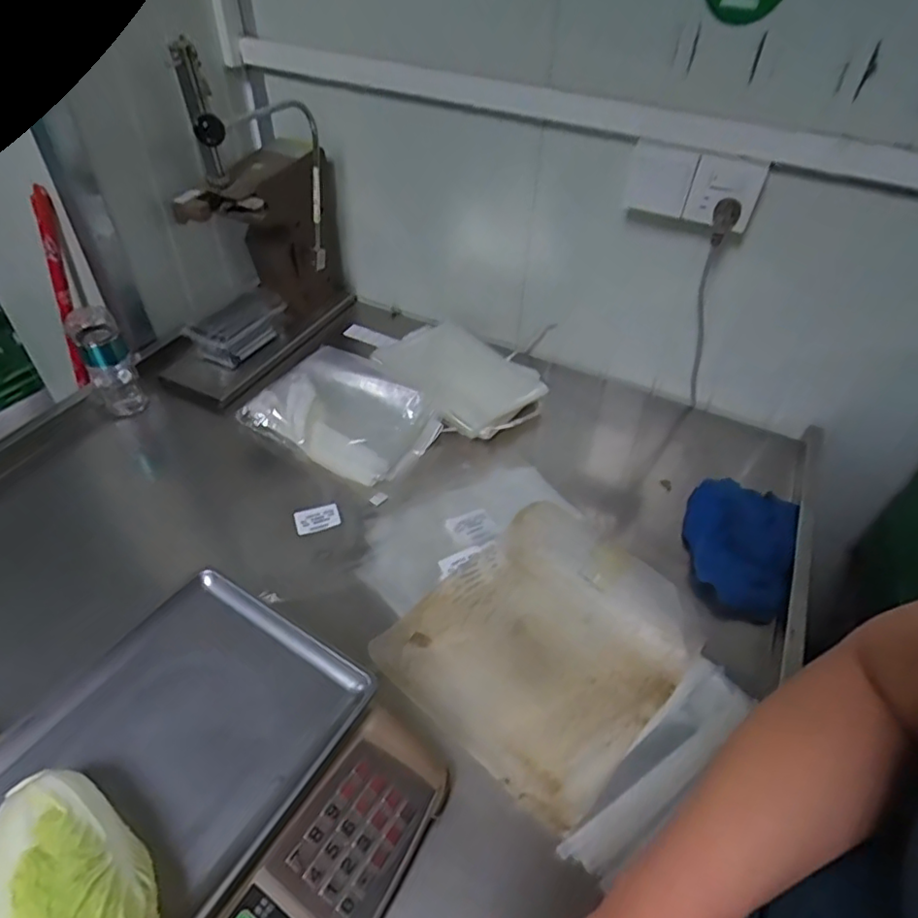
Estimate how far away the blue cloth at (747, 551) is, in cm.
78.4
